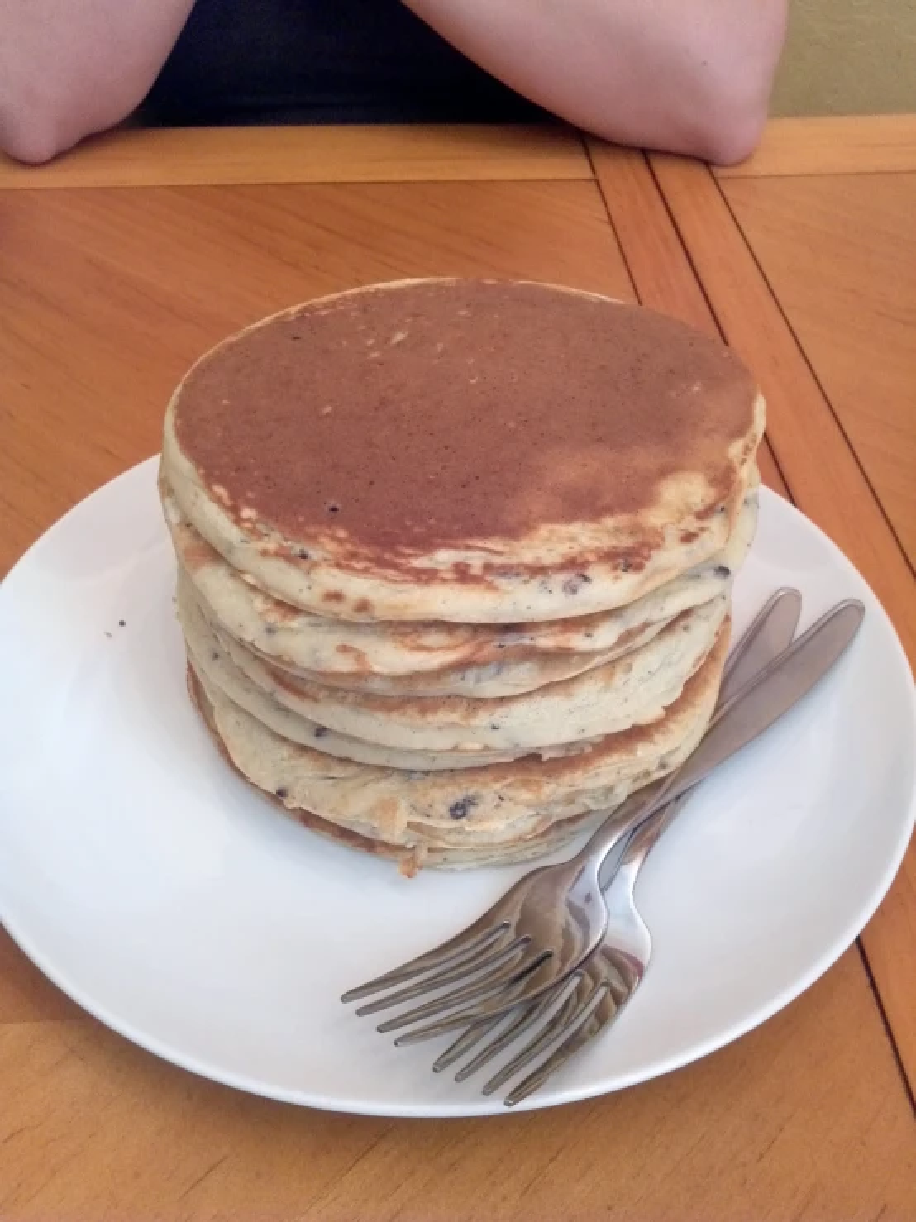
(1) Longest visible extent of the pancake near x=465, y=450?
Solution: 16.1 centimetres
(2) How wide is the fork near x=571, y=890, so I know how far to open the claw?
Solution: 2.1 centimetres
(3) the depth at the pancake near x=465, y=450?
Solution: 46.2 centimetres
